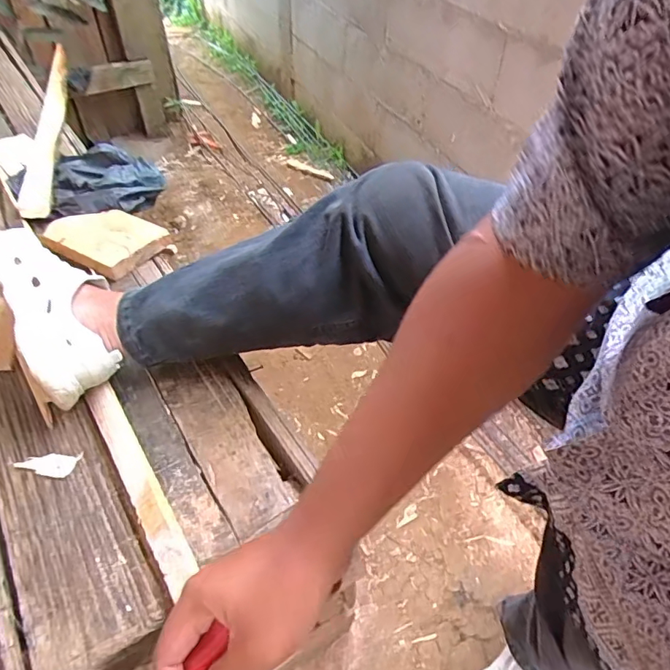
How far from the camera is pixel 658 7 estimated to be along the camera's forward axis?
0.216 metres

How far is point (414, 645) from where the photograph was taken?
1.050 metres

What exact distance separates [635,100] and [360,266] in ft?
1.104

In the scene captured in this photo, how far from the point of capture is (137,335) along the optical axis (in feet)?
2.011

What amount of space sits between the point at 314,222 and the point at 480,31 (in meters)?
1.109

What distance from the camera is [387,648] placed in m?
1.052

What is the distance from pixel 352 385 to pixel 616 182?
121.5 centimetres

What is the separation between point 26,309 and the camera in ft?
2.029

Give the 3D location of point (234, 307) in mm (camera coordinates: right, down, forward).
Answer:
(-113, -31, 584)

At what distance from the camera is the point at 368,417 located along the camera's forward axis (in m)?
0.315

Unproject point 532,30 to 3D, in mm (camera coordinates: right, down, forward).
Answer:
(464, -716, 1215)

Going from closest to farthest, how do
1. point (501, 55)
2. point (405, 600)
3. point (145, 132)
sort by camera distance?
point (405, 600) → point (501, 55) → point (145, 132)

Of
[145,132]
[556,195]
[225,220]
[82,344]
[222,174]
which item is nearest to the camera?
[556,195]

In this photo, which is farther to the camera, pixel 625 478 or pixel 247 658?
pixel 625 478

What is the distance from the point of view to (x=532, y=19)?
120.4 cm

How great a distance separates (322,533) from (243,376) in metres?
0.395

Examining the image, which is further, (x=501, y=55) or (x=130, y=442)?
(x=501, y=55)

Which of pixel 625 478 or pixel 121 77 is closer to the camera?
pixel 625 478

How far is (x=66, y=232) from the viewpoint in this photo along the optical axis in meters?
0.841

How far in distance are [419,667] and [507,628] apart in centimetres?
23.3

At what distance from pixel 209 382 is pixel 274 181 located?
1.776 m

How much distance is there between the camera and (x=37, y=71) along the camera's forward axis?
6.188ft

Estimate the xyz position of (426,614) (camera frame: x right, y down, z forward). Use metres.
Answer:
(0.192, 0.587, 1.087)
